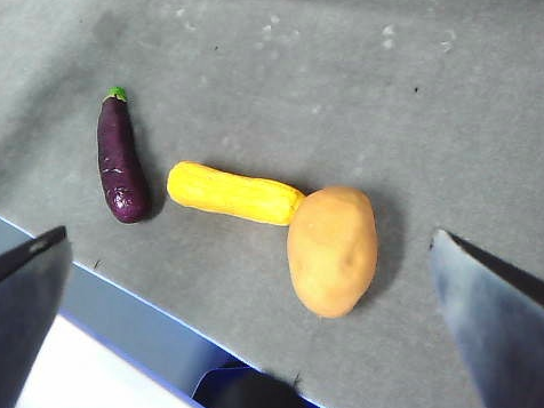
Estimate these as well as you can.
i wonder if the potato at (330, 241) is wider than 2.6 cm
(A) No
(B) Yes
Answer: (B)
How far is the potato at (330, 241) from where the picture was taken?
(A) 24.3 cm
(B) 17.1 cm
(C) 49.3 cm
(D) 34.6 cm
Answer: (D)
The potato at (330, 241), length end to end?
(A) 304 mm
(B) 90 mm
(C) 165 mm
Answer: (B)
